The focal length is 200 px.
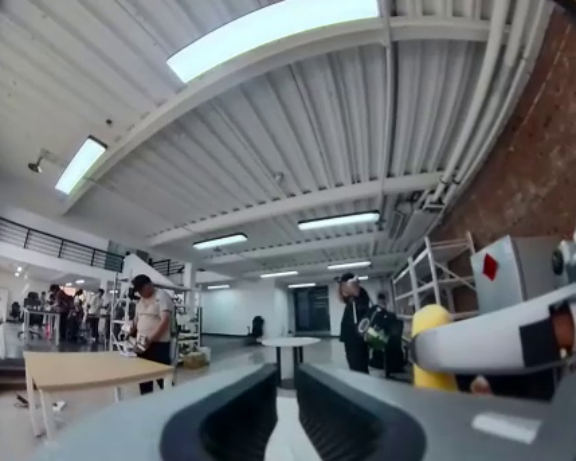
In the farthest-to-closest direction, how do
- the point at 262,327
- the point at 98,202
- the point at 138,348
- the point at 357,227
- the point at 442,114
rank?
1. the point at 262,327
2. the point at 357,227
3. the point at 98,202
4. the point at 442,114
5. the point at 138,348

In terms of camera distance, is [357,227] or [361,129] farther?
[357,227]

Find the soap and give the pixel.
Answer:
(431, 321)

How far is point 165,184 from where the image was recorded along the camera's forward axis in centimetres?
231.9

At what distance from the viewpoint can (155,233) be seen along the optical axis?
3.576 meters

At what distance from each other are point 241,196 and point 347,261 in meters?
3.190

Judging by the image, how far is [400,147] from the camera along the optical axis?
6.551ft

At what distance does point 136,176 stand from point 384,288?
572.2 cm

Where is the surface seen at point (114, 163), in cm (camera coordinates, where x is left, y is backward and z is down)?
(165.7, -159.7, -72.3)

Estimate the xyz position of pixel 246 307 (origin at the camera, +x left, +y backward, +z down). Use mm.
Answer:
(1067, -4843, 1946)

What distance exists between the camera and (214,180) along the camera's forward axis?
2.389 metres

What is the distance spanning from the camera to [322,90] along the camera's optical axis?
1456 mm

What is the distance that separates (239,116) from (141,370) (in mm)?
2108

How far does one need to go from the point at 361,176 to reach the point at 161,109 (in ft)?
7.188

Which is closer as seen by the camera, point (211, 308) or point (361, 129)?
point (361, 129)

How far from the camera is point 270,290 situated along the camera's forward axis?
4819 mm

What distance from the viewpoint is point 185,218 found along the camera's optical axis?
10.413ft

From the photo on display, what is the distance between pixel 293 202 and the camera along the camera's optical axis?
2768mm
